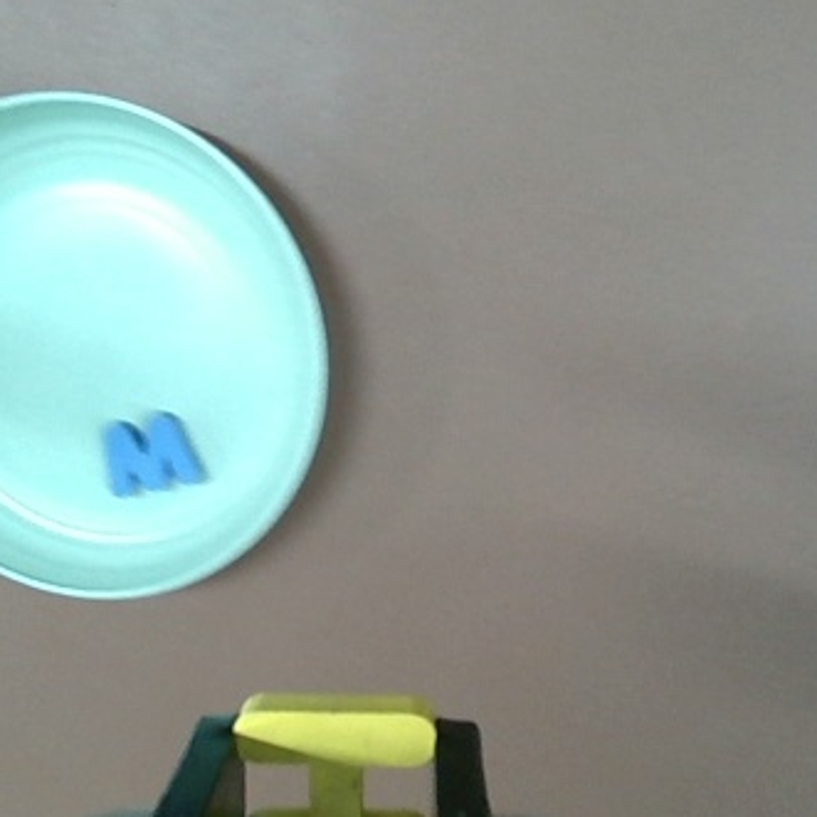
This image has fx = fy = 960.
The depth of the blue letter is 39.3 cm.
The depth of the pale green plate is 38.8 cm.
The span of the blue letter from edge to edge is 3.7 cm.
